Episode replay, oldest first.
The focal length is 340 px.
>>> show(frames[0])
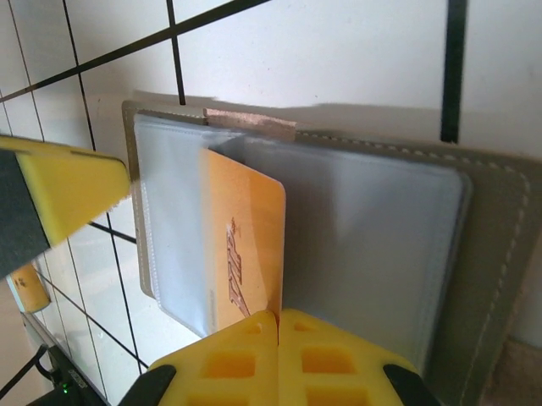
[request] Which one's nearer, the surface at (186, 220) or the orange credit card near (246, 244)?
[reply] the orange credit card near (246, 244)
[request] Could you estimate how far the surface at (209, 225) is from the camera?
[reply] 4.8 inches
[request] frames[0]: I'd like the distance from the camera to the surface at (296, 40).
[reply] 3.7 inches
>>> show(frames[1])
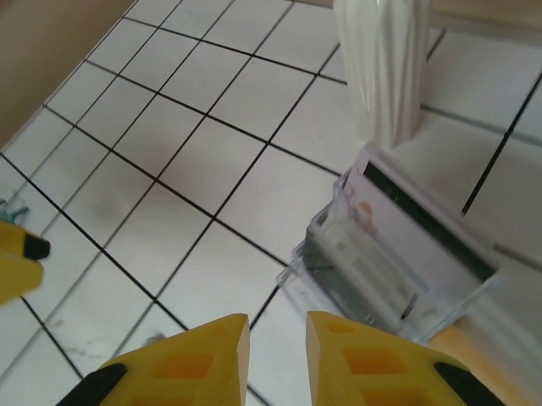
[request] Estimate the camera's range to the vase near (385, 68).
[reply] 8.8 inches
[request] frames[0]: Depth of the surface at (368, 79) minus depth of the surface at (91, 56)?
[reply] -3.8 inches
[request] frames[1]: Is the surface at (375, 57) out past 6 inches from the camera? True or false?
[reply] true
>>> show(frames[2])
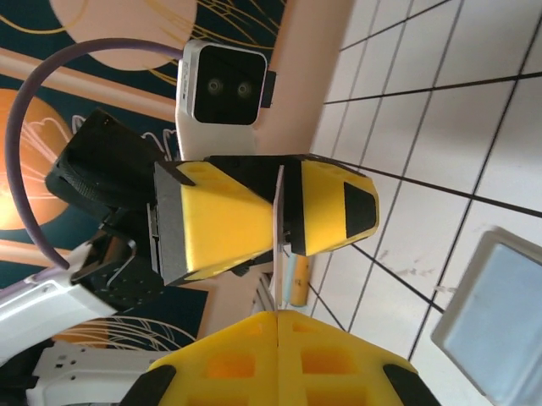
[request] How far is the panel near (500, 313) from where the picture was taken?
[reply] 9.0 inches
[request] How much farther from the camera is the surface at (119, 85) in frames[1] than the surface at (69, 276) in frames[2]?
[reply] 8.1 inches
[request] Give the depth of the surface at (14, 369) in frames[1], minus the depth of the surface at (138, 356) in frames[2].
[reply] -3.0 inches
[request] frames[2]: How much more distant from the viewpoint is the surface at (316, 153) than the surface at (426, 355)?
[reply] 13.5 inches
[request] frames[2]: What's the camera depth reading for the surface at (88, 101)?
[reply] 24.6 inches
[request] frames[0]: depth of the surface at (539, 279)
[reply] 2.7 inches
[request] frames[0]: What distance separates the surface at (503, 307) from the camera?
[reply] 2.9 inches
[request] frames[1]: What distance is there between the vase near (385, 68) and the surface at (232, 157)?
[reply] 7.6 inches
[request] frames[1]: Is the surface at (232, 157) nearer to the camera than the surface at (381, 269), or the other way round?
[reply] the surface at (381, 269)
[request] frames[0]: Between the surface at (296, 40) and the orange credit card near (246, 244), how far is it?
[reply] 2.4 inches
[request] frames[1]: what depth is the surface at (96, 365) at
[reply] 12.7 inches
